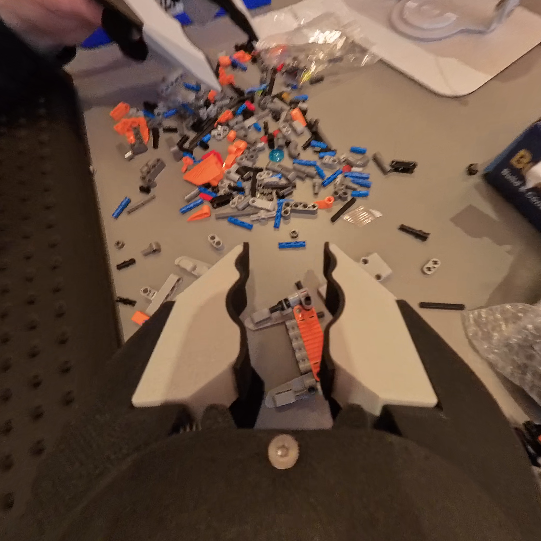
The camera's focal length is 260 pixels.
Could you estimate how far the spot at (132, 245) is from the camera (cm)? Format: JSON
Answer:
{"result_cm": 25.3}
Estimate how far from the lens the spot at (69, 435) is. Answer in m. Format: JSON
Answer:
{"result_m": 0.059}
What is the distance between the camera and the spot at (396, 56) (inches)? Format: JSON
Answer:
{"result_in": 11.4}
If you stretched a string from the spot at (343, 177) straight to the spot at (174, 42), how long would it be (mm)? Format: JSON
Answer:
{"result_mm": 173}
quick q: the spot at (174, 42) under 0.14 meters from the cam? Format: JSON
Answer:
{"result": false}
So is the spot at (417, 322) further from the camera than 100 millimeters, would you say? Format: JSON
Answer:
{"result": false}
